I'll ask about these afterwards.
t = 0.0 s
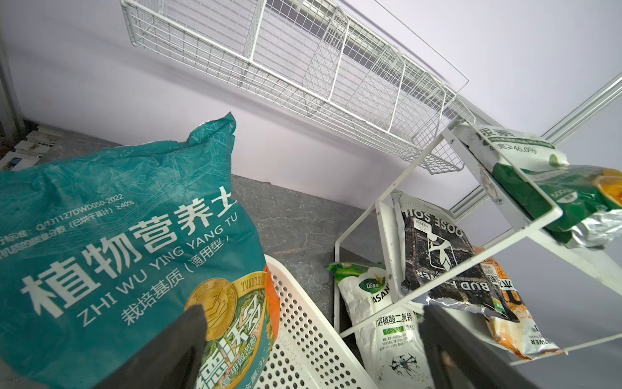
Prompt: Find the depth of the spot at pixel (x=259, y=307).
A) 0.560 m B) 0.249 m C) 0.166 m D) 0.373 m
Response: B

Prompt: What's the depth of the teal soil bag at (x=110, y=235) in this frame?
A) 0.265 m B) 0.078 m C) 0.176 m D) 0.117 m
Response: C

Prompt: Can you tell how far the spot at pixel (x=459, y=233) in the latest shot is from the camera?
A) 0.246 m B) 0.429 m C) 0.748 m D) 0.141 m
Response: B

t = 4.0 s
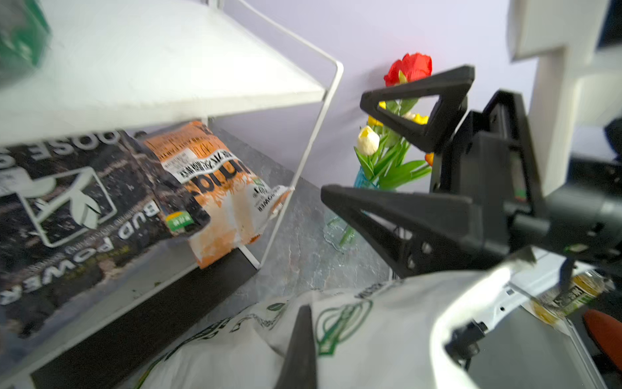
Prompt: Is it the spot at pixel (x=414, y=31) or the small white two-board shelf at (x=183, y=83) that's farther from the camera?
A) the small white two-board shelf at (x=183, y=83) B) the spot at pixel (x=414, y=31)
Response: B

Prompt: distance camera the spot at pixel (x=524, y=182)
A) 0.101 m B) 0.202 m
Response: A

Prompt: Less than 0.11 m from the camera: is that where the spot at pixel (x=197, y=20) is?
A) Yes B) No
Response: B

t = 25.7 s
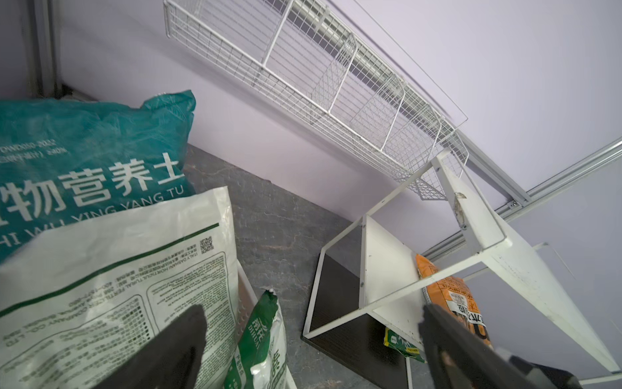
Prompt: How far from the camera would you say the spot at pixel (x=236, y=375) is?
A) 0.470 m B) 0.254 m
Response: B

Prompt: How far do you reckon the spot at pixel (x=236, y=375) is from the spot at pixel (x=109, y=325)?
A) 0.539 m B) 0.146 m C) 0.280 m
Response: B

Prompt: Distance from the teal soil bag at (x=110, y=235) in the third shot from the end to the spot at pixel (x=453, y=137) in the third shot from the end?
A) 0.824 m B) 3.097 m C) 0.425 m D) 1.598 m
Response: C

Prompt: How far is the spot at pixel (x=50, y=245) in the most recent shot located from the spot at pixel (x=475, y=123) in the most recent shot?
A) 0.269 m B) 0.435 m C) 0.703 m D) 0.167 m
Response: C

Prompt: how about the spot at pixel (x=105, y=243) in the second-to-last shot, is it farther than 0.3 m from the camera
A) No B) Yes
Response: A

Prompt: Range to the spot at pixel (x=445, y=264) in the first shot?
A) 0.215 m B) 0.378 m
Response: B

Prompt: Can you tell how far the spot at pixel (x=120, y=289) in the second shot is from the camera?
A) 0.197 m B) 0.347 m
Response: A

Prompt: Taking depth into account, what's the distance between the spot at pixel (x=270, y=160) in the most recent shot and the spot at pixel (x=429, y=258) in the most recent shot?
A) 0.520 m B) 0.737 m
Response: B

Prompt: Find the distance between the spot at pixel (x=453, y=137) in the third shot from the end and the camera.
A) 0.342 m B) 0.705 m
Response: A

